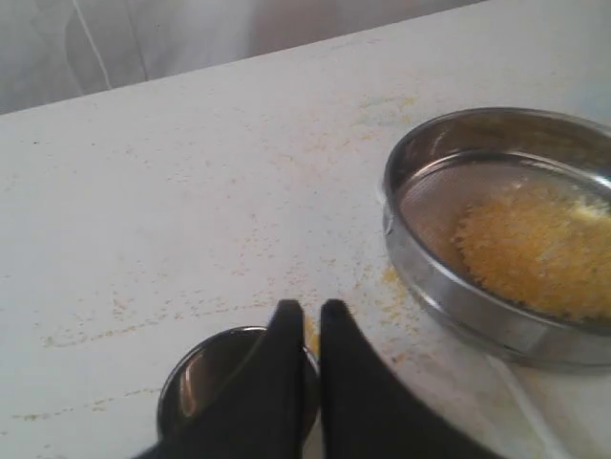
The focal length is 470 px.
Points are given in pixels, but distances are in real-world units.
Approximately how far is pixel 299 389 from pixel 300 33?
64.9cm

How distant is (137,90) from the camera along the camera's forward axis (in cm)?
55.3

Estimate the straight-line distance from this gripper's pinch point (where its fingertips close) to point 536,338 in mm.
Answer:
167

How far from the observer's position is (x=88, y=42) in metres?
0.58

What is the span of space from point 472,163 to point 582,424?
209mm

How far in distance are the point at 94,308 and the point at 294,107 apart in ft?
0.94

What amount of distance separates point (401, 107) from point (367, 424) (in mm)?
458

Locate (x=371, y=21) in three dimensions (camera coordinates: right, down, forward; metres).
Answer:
(0.099, -0.275, 0.694)

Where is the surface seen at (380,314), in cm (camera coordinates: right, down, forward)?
(4.9, 6.8, 30.2)

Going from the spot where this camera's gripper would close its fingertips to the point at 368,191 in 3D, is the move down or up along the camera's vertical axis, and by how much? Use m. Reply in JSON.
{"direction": "up", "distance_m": 0.046}

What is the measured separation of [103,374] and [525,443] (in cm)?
23.5

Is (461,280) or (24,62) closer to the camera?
(461,280)

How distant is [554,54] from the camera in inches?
22.38

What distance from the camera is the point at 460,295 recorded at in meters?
0.25

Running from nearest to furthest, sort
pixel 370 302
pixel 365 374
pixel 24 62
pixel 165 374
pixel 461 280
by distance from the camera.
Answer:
pixel 365 374
pixel 461 280
pixel 165 374
pixel 370 302
pixel 24 62

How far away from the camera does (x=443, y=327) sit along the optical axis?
294 mm

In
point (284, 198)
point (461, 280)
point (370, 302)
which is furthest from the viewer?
point (284, 198)

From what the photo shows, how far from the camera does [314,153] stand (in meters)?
0.44

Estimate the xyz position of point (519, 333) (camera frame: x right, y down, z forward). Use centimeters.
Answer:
(10.8, 6.3, 23.9)

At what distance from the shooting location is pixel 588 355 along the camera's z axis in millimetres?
239

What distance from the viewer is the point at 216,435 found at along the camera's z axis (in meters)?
0.06

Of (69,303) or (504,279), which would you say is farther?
(69,303)

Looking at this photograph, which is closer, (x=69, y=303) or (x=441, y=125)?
(x=69, y=303)

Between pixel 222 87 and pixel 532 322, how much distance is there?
424mm

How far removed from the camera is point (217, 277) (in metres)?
0.33

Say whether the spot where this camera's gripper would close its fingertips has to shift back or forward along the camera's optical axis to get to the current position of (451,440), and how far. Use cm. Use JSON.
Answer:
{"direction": "back", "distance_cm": 5.7}

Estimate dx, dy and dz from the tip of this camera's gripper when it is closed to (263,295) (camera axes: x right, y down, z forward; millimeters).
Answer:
(-29, 26, 196)
